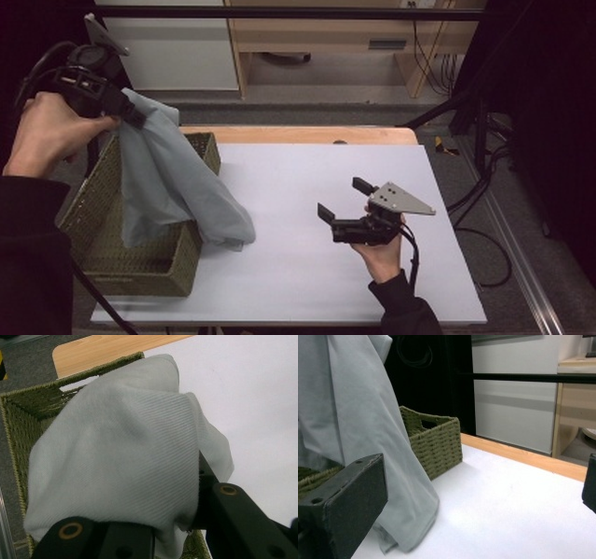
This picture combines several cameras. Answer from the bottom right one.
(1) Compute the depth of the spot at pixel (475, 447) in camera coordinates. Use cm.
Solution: 62.4 cm.
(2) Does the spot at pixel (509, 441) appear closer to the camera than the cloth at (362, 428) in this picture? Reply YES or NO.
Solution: NO.
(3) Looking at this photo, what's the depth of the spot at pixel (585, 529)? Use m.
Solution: 0.290 m.
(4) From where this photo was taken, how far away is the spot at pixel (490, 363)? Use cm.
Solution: 157.8 cm.
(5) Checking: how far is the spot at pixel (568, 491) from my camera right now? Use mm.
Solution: 368 mm.
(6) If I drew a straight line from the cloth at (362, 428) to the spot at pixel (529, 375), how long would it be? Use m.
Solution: 1.078 m.
